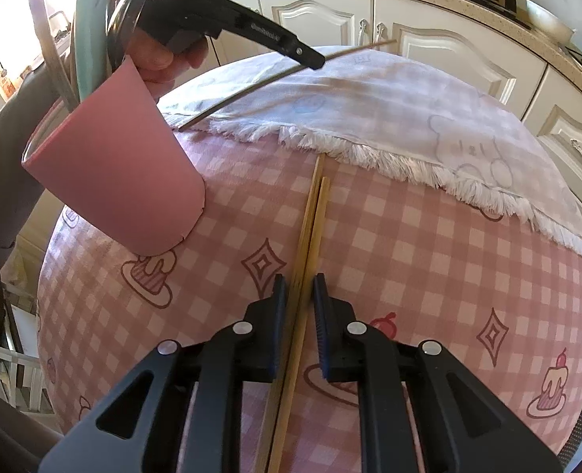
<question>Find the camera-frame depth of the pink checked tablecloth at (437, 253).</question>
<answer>124 mm</answer>
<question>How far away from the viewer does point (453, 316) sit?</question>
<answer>108 mm</answer>
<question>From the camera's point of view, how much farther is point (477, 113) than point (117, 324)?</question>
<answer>31 mm</answer>
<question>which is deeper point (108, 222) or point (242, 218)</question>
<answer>point (242, 218)</answer>
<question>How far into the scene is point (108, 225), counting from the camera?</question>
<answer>115 mm</answer>
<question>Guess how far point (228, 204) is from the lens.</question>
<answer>159 mm</answer>
